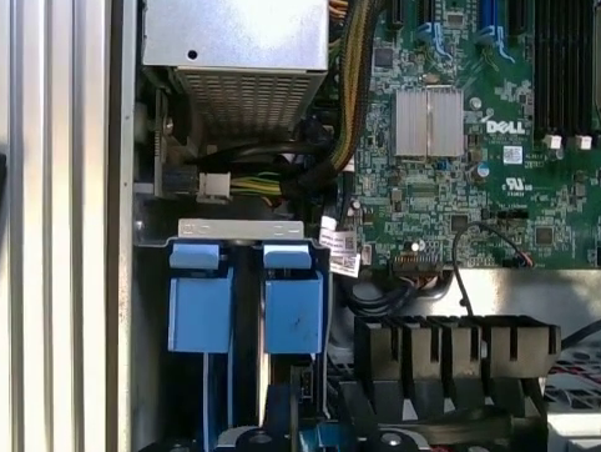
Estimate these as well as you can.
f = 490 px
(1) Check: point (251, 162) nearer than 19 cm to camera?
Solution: Nope.
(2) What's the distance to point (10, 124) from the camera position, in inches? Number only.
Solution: 12.2
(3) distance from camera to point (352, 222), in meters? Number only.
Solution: 0.312
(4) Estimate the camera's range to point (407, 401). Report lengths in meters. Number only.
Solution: 0.244
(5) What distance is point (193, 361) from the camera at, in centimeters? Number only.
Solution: 20.7
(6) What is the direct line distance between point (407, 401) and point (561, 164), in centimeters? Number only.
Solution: 19.3
